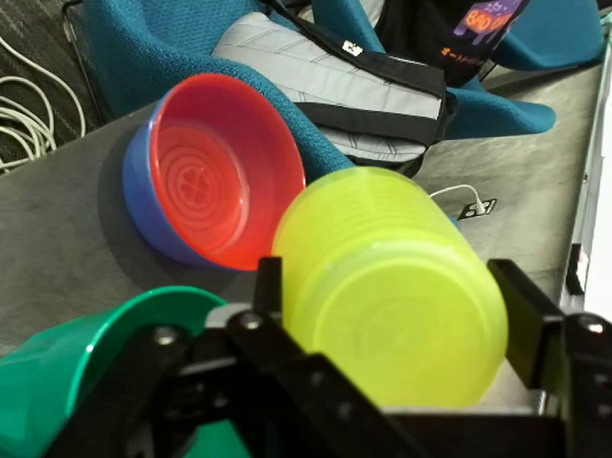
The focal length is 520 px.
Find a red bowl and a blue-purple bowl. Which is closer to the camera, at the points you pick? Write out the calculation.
Red bowl: at (227, 172), depth ~ 35.7 cm
Blue-purple bowl: at (142, 187), depth ~ 27.6 cm
Comparison: 27.6 < 35.7
Closer: blue-purple bowl
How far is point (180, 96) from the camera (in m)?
0.300
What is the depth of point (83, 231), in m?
0.288
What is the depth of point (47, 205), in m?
0.276
